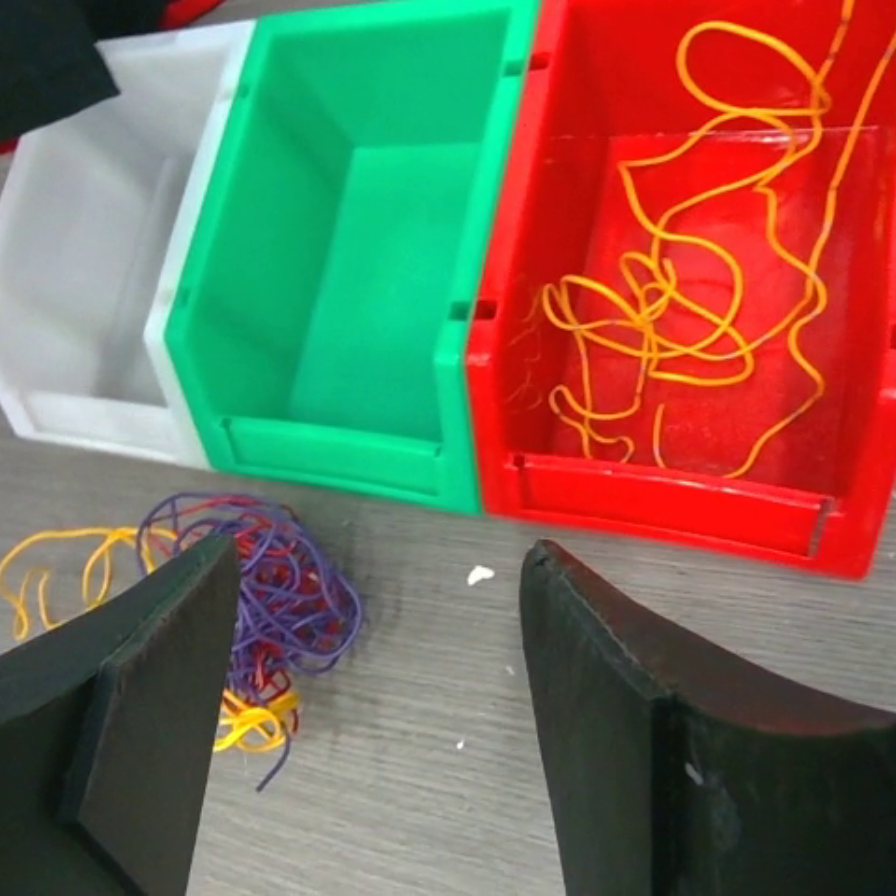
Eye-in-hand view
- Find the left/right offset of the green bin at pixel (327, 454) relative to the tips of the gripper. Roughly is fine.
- 2 centimetres left
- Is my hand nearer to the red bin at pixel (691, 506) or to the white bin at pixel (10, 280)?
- The red bin
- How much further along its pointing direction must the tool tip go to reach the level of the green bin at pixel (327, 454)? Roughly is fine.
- 12 centimetres
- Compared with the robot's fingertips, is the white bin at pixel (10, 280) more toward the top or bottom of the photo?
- Top
